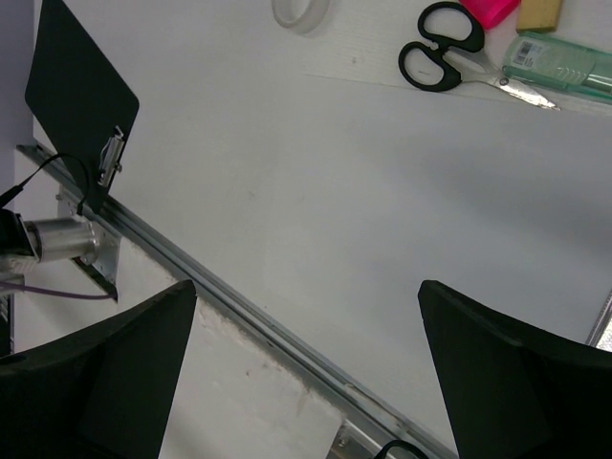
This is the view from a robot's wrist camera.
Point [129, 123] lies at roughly 510 mm from the camera.
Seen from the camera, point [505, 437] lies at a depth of 85 mm.
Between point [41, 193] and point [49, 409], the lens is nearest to point [49, 409].
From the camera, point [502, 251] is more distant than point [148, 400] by 159 mm.
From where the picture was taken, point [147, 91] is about 479 mm away.
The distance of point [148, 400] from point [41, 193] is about 757 mm.
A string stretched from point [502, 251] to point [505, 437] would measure 205 mm.
